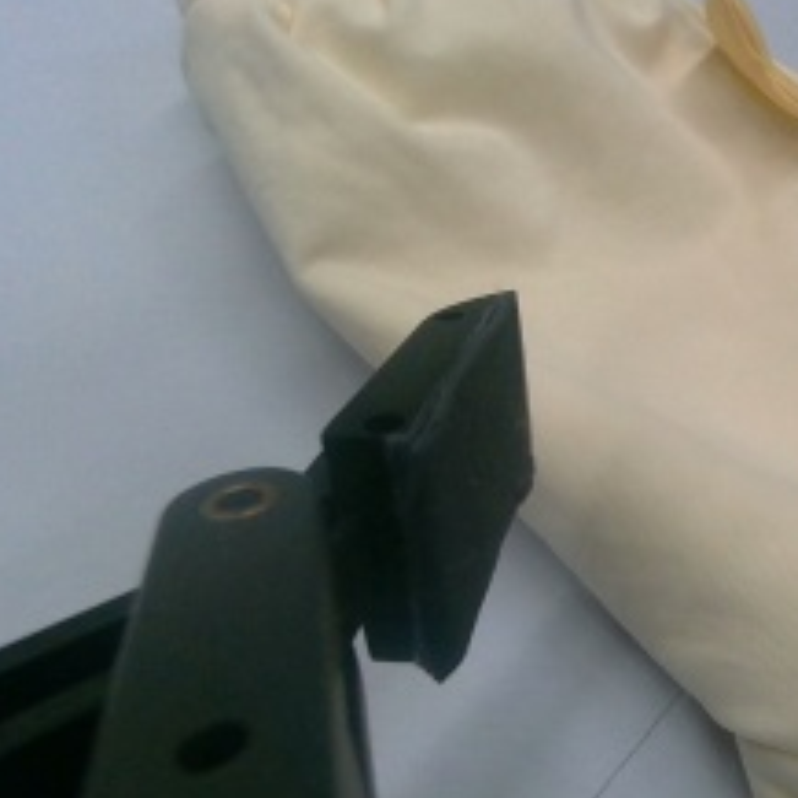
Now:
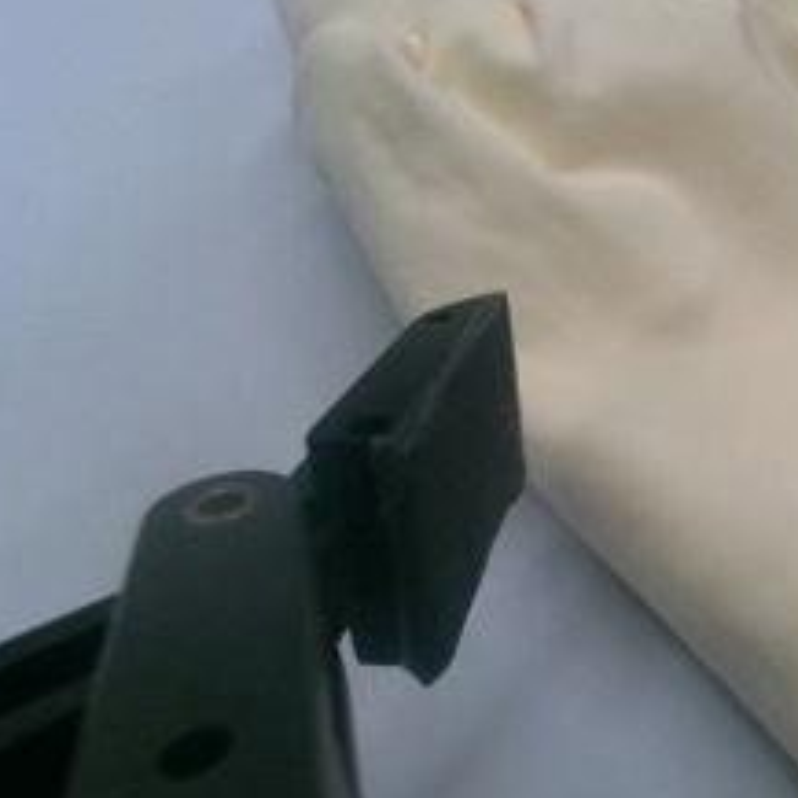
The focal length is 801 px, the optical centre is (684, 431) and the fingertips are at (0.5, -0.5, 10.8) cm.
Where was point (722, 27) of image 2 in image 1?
[555, 5]
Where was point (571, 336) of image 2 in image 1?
[418, 258]
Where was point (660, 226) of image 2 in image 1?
[502, 170]
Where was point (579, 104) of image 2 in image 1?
[426, 62]
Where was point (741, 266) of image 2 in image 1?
[577, 208]
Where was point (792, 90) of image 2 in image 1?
[626, 65]
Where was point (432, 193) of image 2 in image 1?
[291, 127]
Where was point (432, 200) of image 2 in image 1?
[291, 133]
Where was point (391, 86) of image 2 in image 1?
[259, 41]
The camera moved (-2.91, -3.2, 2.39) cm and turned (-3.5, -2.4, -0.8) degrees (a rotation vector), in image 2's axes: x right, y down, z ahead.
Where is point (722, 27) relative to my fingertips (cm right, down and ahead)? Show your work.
In image 1: (555, 5)
Lens distortion: small
With the camera's turn undone = (555, 5) rotated by (3.5, 2.4, 0.8) degrees = (592, -59)
Shift in x = 592 - 722 = -130 px
Pixels from centre = 592 - 684 = -92 px
Depth = (focal length * move right - pixels from centre * move ahead) / shift = (801 * (-2.91) - (-92) * 2.39) / (-130) = (-2330.91 - (-219.88)) / (-130) = -2111.03 / (-130) = 16.2 cm
Right of the camera = (x - centre x) * depth / focal length = (722 - 684) * 16.2 / 801 = 0.8 cm
Down from the camera = (y - centre y) * depth / focal length = (27 - 431) * 16.2 / 801 = -8.2 cm
From the fingertips = (right, down, depth) - fingertips = (0.8, -8.2, 16.2) - (0.5, -0.5, 10.8) = (0.3, -7.7, 5.4) cm
Would closing now pinch that exact spot? no
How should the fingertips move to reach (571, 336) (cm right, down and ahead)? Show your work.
In image 1: (418, 258)
Lens distortion: small
With the camera's turn undone = (418, 258) rotated by (3.5, 2.4, 0.8) degrees = (454, 205)
Shift in y = 205 - 336 = -131 px
Pixels from centre = 205 - 431 = -226 px
Depth = (focal length * move down - pixels from centre * move ahead) / shift = (801 * (-3.2) - (-226) * 2.39) / (-131) = (-2563.2 - (-540.14)) / (-131) = -2023.06 / (-131) = 15.4 cm
Right of the camera = (x - centre x) * depth / focal length = (571 - 684) * 15.4 / 801 = -2.2 cm
Down from the camera = (y - centre y) * depth / focal length = (336 - 431) * 15.4 / 801 = -1.8 cm
From the fingertips = (right, down, depth) - fingertips = (-2.2, -1.8, 15.4) - (0.5, -0.5, 10.8) = (-2.7, -1.3, 4.6) cm
Would closing now pinch that exact spot? no
